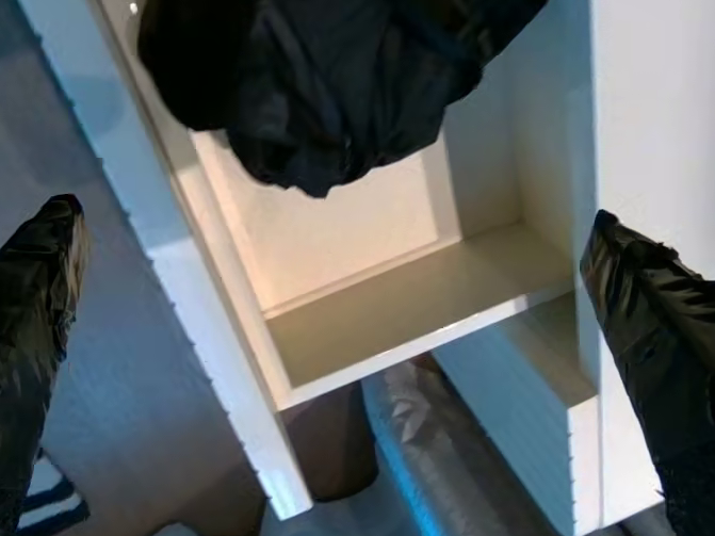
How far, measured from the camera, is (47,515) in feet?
2.665

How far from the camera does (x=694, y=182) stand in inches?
12.50

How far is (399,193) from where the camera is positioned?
1.370 feet

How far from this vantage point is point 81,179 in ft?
2.066

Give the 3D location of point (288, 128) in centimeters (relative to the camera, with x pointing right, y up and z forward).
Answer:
(-2.8, 5.6, 27.3)

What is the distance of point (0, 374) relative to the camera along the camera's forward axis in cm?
8.4

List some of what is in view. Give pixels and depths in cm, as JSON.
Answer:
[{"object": "umbrella", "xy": [337, 22], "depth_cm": 26.4}]

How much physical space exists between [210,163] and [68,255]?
0.843 feet

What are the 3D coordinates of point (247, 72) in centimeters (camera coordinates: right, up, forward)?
(-4.3, 7.4, 25.9)

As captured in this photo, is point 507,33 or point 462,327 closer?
point 507,33

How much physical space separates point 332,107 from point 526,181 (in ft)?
0.605

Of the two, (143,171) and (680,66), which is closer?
(143,171)

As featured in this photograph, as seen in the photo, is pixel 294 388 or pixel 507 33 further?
pixel 294 388

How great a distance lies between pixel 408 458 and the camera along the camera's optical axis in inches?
30.53

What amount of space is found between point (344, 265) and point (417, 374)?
46.0cm

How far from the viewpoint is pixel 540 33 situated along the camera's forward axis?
1.142 ft

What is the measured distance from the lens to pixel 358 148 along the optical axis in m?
0.305

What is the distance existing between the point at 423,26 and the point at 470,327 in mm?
184
